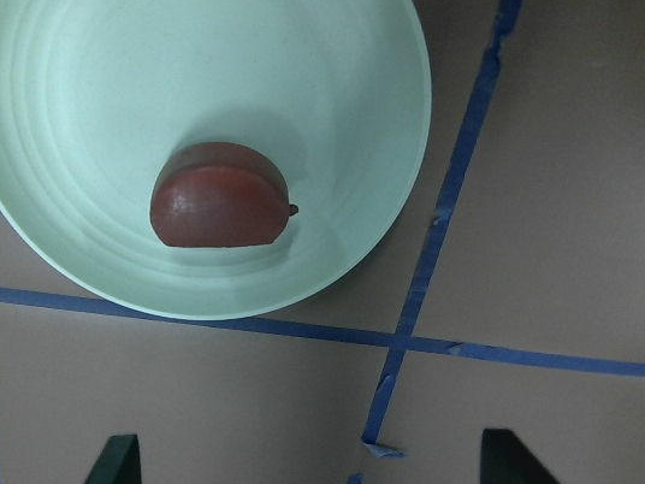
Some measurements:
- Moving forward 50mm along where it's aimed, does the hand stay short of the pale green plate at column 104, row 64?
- Yes
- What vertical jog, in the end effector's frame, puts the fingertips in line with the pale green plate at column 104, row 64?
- Up: 12.8cm
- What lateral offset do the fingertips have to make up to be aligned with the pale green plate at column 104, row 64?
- Left: 8.4cm
